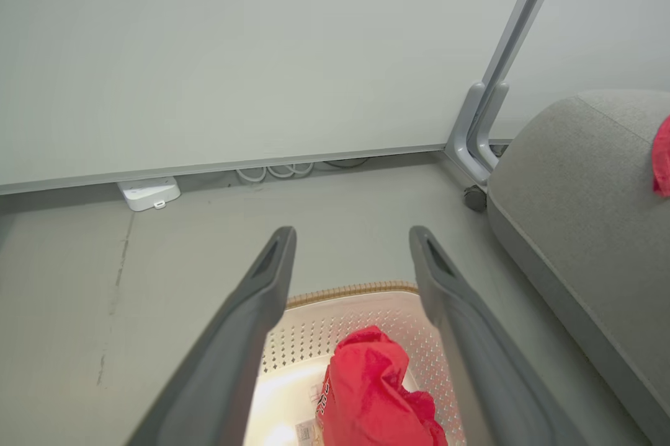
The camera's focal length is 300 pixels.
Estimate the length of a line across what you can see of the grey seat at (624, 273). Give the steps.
Actual size ≈ 46.3 cm
Edge pixels: (624, 90), (624, 404)
Size in pixels = 404 - 90 = 314 px
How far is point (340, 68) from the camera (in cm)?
54.8
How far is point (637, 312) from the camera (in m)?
0.367
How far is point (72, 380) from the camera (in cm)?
37.2
